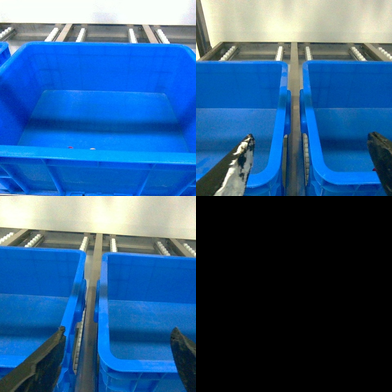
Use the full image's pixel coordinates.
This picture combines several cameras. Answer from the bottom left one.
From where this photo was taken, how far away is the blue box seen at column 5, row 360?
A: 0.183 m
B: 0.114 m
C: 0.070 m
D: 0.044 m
A
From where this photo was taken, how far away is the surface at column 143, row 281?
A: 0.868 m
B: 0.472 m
B
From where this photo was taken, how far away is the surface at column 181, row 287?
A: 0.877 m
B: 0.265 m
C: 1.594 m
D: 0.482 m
D
